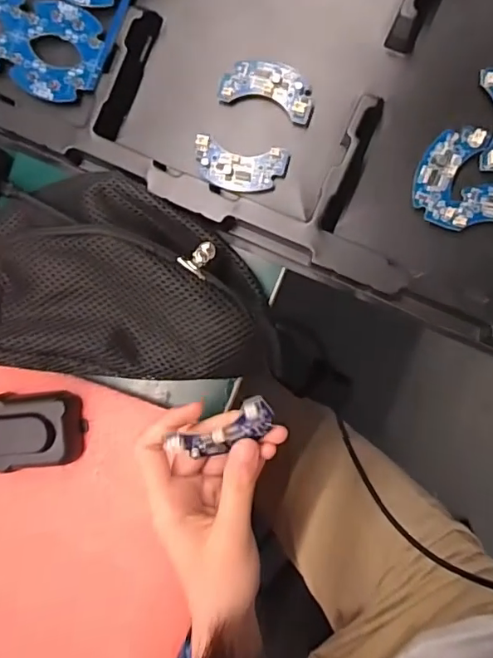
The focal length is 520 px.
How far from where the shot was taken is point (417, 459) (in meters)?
1.05

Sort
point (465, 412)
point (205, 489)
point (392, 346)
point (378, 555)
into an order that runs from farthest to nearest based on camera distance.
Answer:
point (392, 346), point (465, 412), point (378, 555), point (205, 489)

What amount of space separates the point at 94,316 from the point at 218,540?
0.518 feet

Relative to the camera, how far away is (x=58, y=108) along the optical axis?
1.230 feet

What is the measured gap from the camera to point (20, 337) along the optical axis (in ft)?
1.10

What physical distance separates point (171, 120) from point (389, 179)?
157mm

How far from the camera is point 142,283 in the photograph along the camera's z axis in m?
0.33

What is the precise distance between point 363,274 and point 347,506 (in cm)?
31.4

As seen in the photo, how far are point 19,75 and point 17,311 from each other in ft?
0.58

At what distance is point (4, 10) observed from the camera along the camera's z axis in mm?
377

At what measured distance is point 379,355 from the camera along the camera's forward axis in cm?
110.0

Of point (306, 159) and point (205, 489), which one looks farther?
point (306, 159)

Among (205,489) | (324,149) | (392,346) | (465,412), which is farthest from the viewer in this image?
(392,346)

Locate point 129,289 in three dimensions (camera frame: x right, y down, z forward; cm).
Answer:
(-7.5, -2.5, 33.4)

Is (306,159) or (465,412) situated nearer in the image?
(306,159)

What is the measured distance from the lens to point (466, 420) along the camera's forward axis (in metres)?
0.96

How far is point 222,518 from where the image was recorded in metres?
0.29

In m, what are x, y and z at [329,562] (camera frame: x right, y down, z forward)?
(0.088, 0.249, 0.560)

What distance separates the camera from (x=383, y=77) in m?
0.35

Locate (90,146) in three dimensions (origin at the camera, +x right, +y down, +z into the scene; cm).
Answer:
(-10.5, -12.2, 35.1)

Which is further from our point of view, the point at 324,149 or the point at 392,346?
the point at 392,346

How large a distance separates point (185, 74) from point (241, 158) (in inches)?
3.00

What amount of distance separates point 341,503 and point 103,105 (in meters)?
0.44
